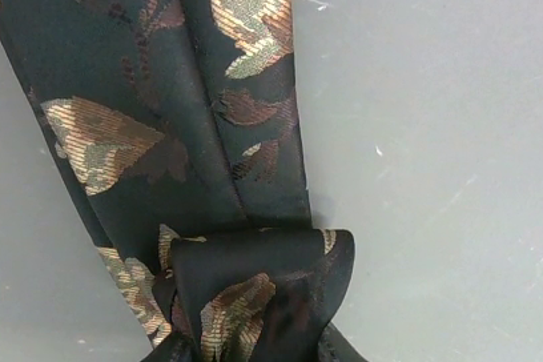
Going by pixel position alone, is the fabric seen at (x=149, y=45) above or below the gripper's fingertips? above
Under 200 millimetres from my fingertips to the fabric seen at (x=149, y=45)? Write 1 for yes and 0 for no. 1
